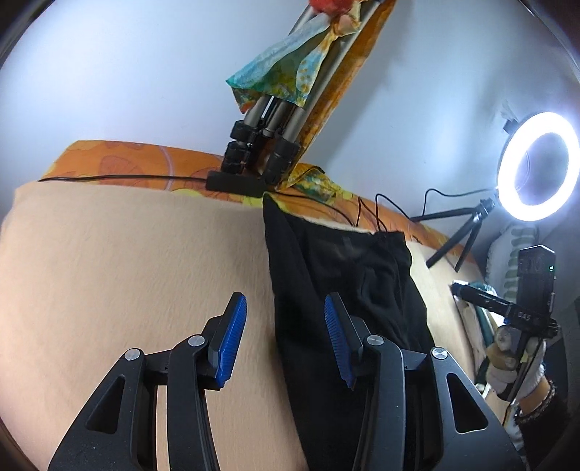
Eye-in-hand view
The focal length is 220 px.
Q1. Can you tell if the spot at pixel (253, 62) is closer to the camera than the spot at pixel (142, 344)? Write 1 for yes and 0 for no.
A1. 0

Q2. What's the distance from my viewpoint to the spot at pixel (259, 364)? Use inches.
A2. 5

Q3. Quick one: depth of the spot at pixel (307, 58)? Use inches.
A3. 5

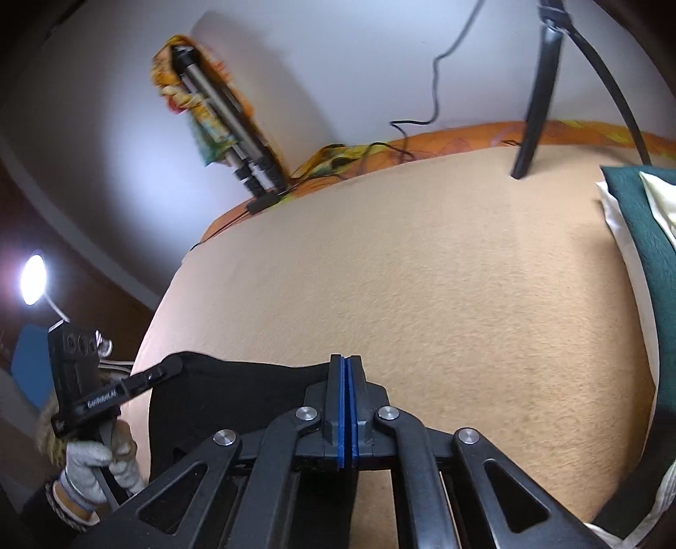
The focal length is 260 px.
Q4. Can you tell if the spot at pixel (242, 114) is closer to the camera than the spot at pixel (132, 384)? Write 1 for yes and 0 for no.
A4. 0

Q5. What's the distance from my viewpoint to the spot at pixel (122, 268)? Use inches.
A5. 45

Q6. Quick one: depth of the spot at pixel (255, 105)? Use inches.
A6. 12

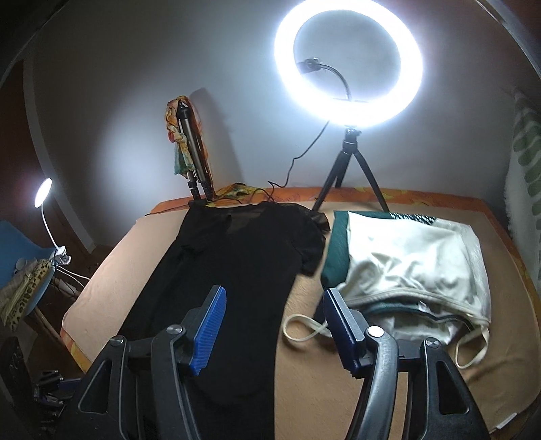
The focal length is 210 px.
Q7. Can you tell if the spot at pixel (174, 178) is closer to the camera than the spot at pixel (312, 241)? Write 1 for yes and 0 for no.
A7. 0

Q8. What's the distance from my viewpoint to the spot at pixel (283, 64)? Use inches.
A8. 11

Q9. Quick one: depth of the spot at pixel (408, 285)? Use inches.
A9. 8

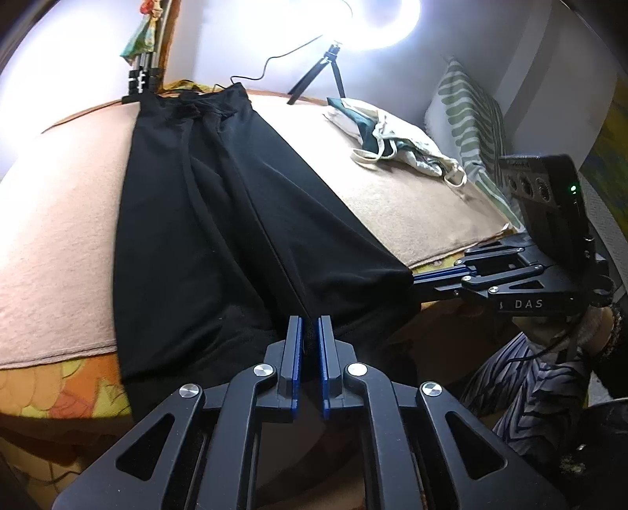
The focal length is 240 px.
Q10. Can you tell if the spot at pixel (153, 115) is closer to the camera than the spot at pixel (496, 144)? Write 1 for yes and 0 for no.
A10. 1

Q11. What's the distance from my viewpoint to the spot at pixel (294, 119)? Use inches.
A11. 15

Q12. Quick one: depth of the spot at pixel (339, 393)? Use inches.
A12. 3

